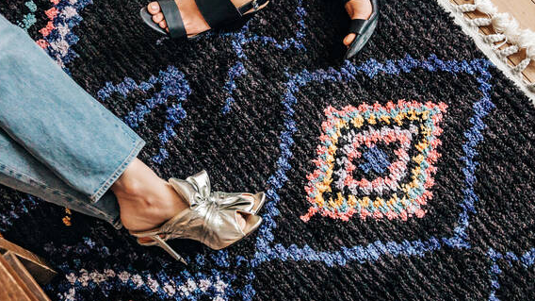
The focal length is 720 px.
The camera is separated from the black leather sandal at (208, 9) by 126.1 cm.
